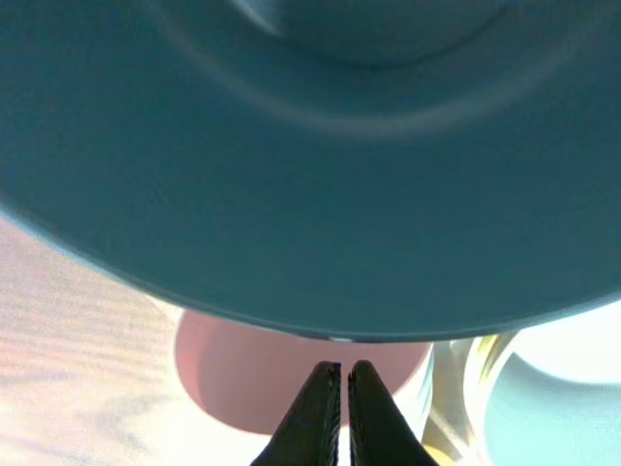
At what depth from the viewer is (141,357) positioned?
211 millimetres

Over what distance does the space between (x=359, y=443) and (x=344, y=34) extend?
0.398ft

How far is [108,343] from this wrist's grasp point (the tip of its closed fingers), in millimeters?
153

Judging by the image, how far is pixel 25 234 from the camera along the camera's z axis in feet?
0.593

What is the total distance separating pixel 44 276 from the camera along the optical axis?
0.191 meters

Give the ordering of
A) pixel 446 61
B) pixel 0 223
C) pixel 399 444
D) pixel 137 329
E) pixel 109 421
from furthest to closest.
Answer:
pixel 109 421 → pixel 137 329 → pixel 0 223 → pixel 446 61 → pixel 399 444

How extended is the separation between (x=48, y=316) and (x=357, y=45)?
182 mm

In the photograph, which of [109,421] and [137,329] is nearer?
[137,329]

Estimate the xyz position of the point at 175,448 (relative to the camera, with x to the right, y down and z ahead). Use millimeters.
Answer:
(-77, 123, 244)

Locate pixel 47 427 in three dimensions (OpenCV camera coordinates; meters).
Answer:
(-0.146, 0.108, 0.240)

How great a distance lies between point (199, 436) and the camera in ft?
0.781

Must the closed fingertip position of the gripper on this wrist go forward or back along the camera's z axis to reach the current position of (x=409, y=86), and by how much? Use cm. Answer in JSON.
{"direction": "forward", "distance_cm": 4.5}

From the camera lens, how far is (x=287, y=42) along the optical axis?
0.452 ft

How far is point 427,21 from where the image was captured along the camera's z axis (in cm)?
13.2

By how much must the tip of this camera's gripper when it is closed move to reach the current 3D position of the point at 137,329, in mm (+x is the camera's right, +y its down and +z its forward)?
(-86, 12, 108)

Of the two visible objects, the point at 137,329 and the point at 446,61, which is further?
the point at 137,329

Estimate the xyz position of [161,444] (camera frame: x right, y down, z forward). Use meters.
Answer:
(-0.084, 0.120, 0.242)

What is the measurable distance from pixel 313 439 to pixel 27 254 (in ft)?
0.571

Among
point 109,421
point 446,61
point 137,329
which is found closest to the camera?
point 446,61

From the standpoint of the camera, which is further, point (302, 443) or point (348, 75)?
point (348, 75)

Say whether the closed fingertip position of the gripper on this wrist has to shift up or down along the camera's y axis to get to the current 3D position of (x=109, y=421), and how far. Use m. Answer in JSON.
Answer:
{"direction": "down", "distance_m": 0.069}

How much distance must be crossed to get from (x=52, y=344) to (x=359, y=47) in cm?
19.6

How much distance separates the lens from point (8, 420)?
23.7 centimetres

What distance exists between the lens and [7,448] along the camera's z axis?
0.817ft

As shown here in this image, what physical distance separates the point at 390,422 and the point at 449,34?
12.2 centimetres

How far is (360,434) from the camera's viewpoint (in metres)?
0.063

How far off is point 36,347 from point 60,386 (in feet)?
0.088
